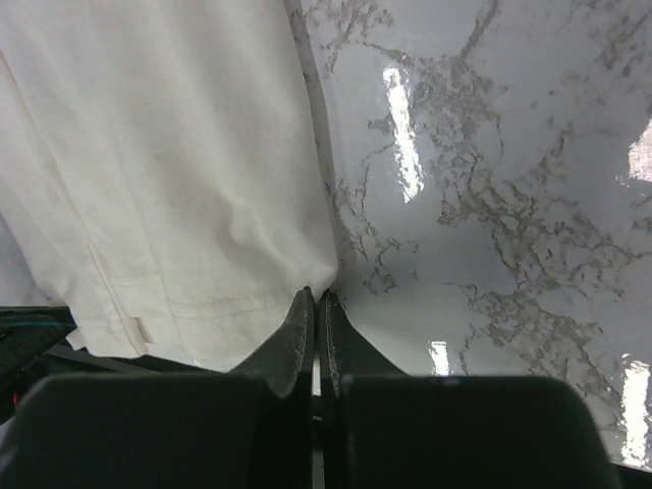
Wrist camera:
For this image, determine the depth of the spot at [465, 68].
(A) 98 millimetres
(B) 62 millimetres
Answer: (A) 98 millimetres
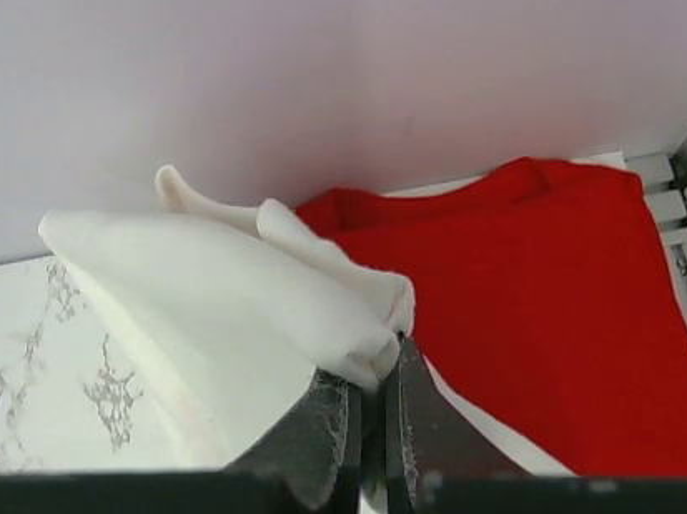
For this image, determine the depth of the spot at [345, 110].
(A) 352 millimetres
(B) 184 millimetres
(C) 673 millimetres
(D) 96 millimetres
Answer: (A) 352 millimetres
